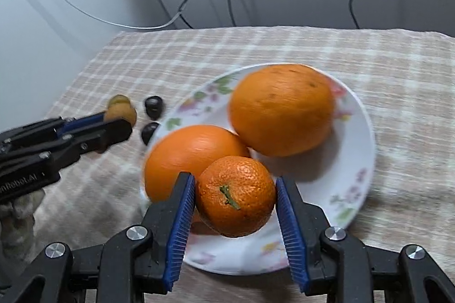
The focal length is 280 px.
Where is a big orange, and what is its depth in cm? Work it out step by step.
Position in the image: (189, 149)
Edges: (143, 178), (232, 132)
Apparent size = √((232 - 143)² + (178 - 132)²) = 100 px
True size ≈ 6.5 cm
Distance = focal length × true size / apparent size = 280 × 6.5 / 100 = 18.2 cm
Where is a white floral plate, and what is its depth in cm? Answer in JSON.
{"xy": [333, 175], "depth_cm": 17.3}
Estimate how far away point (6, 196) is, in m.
0.117
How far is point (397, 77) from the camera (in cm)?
22.4
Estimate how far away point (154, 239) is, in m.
0.076
